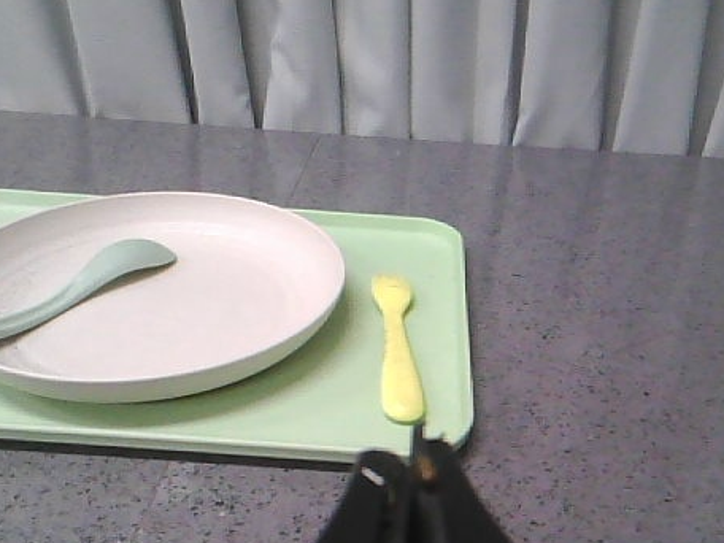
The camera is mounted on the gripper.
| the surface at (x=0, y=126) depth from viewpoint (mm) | 783 |
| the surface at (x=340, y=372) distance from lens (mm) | 426 |
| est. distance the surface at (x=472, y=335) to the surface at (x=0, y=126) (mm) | 553 |
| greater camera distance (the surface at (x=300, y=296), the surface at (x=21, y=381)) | surface at (x=300, y=296) |
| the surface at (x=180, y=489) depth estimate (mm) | 346 |
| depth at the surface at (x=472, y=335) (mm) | 467 |
